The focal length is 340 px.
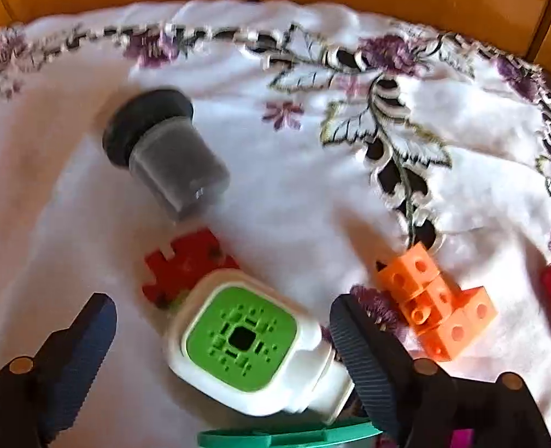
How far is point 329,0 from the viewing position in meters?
0.321

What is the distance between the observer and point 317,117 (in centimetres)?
21.5

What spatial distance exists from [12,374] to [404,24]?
37.4 cm

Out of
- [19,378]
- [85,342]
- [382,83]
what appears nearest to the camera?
[19,378]

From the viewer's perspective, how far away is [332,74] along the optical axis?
0.234m

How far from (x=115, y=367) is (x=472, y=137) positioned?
0.270 meters

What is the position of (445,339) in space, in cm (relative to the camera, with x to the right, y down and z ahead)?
(8.1, 5.4, 13.6)

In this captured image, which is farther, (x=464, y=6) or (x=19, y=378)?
(x=464, y=6)

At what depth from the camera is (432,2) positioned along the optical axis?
0.295 m

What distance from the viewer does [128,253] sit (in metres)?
0.169

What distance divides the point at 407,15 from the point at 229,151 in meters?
0.297

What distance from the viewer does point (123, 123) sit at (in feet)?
0.499

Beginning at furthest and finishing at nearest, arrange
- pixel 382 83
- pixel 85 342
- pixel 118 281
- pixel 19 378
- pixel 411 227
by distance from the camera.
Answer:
pixel 382 83
pixel 411 227
pixel 118 281
pixel 85 342
pixel 19 378

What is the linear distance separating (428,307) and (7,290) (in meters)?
0.227

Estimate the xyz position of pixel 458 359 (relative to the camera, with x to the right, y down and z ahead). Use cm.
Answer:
(9.9, 7.1, 14.9)

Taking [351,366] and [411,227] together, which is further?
[411,227]

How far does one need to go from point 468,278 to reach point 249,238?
12.7cm

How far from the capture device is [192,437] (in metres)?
0.129

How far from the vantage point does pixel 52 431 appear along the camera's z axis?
54 millimetres

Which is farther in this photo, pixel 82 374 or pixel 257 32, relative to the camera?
pixel 257 32

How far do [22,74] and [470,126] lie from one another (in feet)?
1.337

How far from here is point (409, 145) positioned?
0.681ft

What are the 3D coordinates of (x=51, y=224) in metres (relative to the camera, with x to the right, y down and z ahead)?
(-0.135, 0.002, 0.171)
